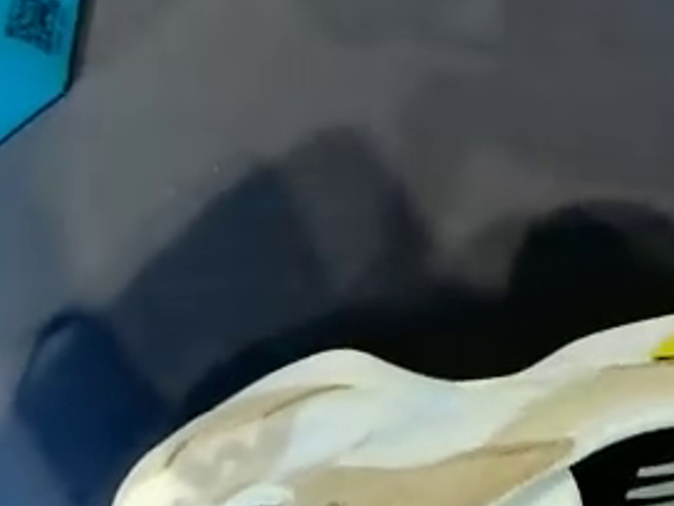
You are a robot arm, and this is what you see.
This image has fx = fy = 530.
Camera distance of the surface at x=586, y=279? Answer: Approximately 0.173 m.
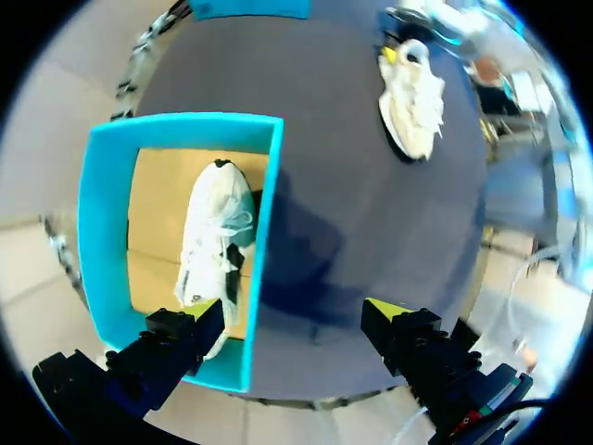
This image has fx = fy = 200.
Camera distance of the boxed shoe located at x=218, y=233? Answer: Approximately 0.239 m.
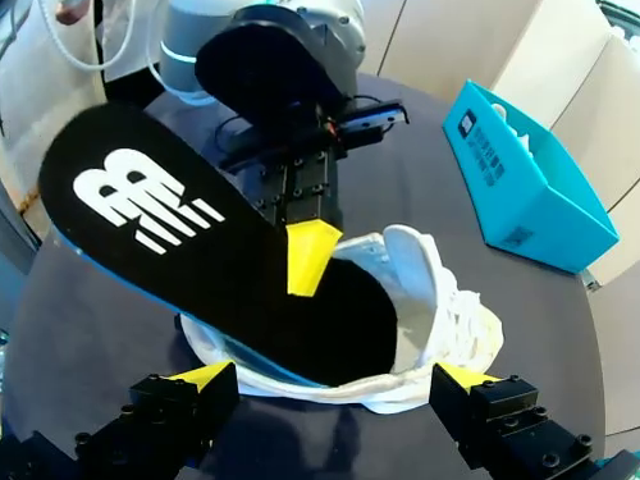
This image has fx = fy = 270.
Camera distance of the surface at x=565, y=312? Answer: Approximately 0.315 m.
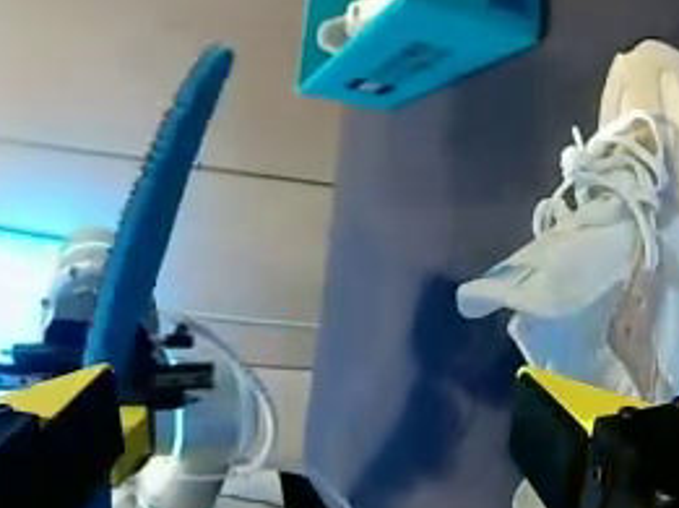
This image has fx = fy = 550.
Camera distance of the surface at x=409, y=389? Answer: Approximately 0.646 m.
